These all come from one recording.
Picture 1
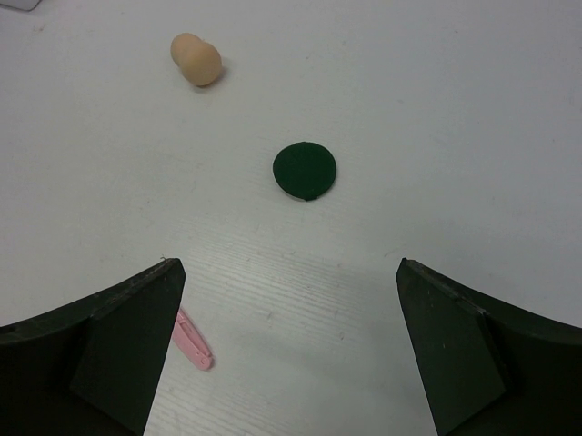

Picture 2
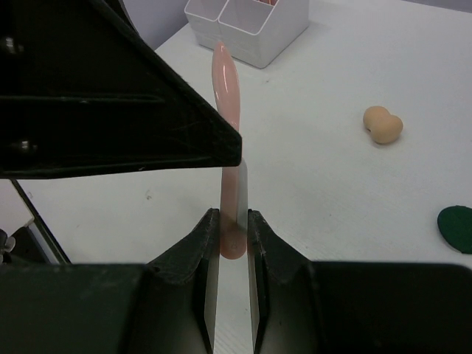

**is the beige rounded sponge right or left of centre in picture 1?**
Left.

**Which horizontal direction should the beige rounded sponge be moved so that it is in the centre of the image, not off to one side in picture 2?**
Left.

